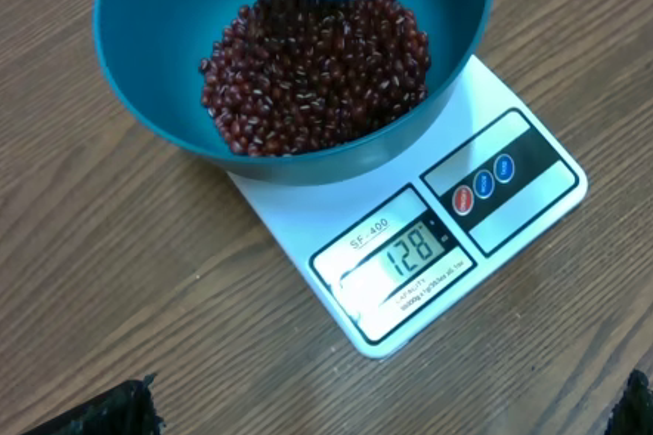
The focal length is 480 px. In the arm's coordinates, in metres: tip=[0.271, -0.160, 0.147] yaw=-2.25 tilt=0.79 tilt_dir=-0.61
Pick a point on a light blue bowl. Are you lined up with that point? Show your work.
Light blue bowl: at (164, 11)
Spot straight below the gripper: (409, 407)
Gap right in the picture ~ -0.118 m
Gap up in the picture ~ 0.183 m
Picture right, in the arm's axes = (cos(yaw), sin(yaw)) = (cos(-2.25), sin(-2.25)) = (-0.628, -0.778)
Picture up, in the arm's axes = (-sin(yaw), cos(yaw)) = (0.778, -0.628)
Move = gap right * picture right + gap up * picture up = -0.118 * (-0.628, -0.778) + 0.183 * (0.778, -0.628) = (0.216, -0.023) m
Target = tip + move = (0.271, -0.160) + (0.216, -0.023) = (0.487, -0.183) m
Distance to move = sqrt(0.216**2 + (-0.023)**2) = 0.217 m
Lined up (within 0.02 m)? 0.217 >= 0.02, so no
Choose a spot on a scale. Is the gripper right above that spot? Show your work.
Scale: at (395, 237)
Spot straight below the gripper: (409, 407)
Gap right in the picture ~ -0.007 m
Gap up in the picture ~ 0.083 m
Picture right, in the arm's axes = (cos(yaw), sin(yaw)) = (cos(-2.25), sin(-2.25)) = (-0.628, -0.778)
Picture up, in the arm's axes = (-sin(yaw), cos(yaw)) = (0.778, -0.628)
Move = gap right * picture right + gap up * picture up = -0.007 * (-0.628, -0.778) + 0.083 * (0.778, -0.628) = (0.069, -0.047) m
Target = tip + move = (0.271, -0.160) + (0.069, -0.047) = (0.340, -0.207) m
Distance to move = sqrt(0.069**2 + (-0.047)**2) = 0.083 m
Lined up (within 0.02 m)? 0.083 >= 0.02, so no
